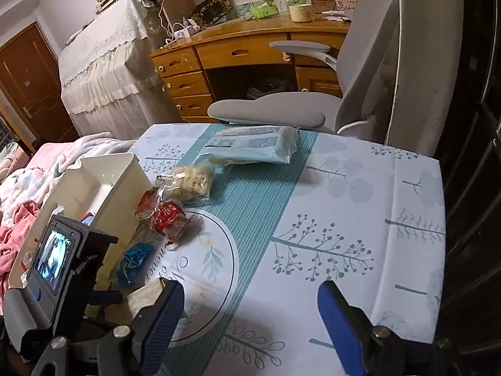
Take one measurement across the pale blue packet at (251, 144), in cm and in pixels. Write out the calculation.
Physical span ≈ 14.3 cm
Opposite edges: (203, 146), (296, 143)
Span in the image = √((296 - 203)² + (146 - 143)²) = 93 px
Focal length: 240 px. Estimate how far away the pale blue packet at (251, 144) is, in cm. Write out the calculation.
Distance from the camera = focal length × physical span / span in the image = 240 × 14.3 / 93 = 36.9 cm
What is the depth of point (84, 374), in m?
0.06
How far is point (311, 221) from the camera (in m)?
0.29
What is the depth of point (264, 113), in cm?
41.2
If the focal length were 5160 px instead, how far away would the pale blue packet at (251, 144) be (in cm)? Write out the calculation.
Distance from the camera = focal length × physical span / span in the image = 5160 × 14.3 / 93 = 793.4 cm
